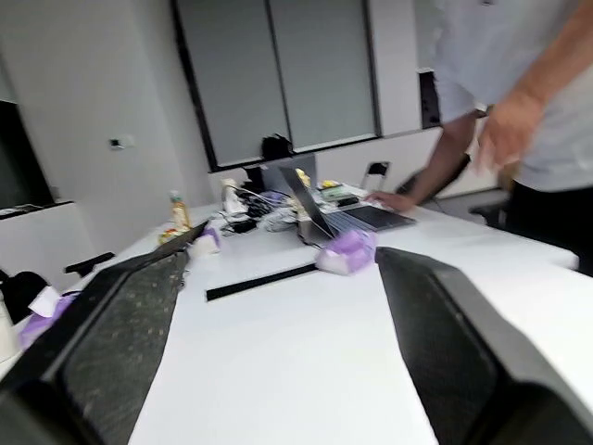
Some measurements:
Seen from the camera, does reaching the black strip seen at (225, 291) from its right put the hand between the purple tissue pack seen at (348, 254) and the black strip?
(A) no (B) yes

B

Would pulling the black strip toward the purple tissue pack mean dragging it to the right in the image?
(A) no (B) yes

B

